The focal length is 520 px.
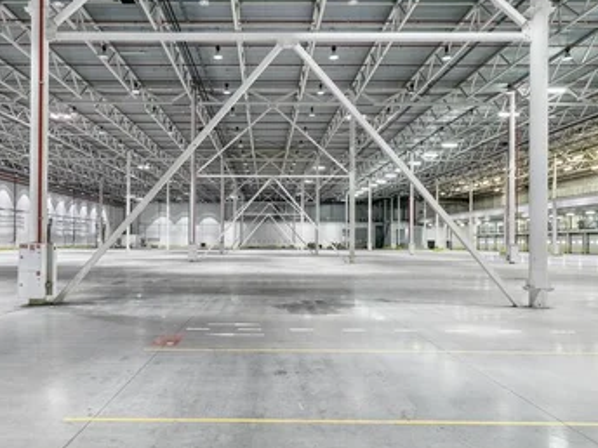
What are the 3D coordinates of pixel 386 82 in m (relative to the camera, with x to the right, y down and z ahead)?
(4.51, -7.39, 27.84)

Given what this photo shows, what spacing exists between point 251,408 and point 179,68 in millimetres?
23037

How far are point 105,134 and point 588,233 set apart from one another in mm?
50159

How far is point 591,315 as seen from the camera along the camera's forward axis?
10496mm

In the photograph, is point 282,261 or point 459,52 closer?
point 459,52

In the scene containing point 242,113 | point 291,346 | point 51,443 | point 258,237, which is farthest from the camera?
point 258,237

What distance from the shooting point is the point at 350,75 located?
2619cm

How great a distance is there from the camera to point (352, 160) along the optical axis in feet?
94.4

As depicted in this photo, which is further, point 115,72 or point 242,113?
point 242,113

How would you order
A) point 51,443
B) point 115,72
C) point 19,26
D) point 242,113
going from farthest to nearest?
point 242,113 → point 115,72 → point 19,26 → point 51,443

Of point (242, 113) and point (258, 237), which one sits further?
point (258, 237)

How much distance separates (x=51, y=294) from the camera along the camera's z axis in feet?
36.2

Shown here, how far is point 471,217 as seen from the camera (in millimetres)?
63474

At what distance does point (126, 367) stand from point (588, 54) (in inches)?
1004

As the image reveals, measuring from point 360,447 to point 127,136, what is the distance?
37.9 meters

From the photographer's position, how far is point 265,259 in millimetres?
35832

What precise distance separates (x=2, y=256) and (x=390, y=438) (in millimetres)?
40799

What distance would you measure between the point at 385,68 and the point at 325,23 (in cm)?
614

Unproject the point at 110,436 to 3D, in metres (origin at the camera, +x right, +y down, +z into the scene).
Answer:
(-1.39, 1.57, 3.69)

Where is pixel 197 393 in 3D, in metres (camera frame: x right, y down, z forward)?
(-0.97, 1.61, 4.84)

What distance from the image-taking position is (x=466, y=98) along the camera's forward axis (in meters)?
28.6

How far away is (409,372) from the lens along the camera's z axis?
5.80m

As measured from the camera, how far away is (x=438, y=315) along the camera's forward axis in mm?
10251
